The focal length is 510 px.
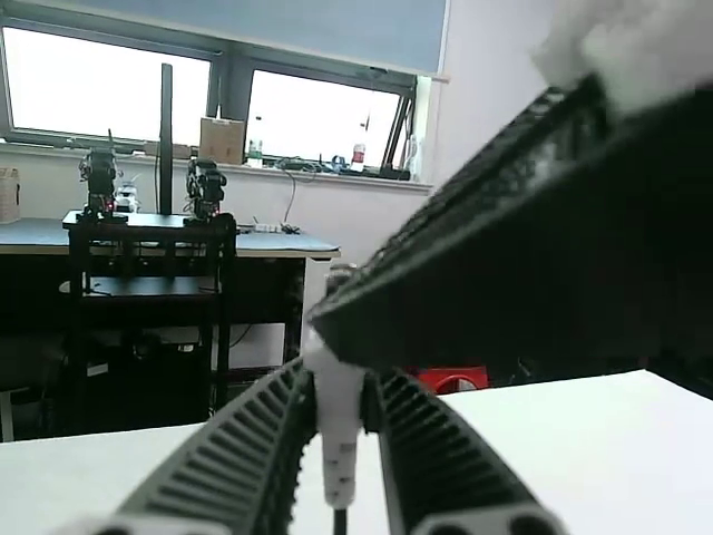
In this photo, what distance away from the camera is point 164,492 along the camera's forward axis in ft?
0.267

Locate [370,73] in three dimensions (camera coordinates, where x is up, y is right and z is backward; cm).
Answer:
(81.5, 10.8, -220.0)

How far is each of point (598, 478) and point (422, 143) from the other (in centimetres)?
201.0

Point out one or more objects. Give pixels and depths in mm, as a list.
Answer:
- white plug [334, 446]: 116 mm

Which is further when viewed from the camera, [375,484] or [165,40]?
[165,40]

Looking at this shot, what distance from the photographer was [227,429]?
0.316 ft

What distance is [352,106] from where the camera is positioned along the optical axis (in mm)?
2210

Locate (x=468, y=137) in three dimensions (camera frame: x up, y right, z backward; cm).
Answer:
(56.9, 56.6, -233.8)

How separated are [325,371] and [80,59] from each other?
2091mm

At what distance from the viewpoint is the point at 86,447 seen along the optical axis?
36.2 cm

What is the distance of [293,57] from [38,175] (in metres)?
1.049

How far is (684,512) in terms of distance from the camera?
350mm

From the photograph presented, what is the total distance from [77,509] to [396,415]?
0.295 m

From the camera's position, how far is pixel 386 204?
2202mm

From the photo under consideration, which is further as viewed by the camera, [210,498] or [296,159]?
[296,159]

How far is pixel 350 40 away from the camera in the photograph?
2.018m

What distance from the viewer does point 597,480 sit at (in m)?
0.376

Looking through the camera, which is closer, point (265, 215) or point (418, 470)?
point (418, 470)
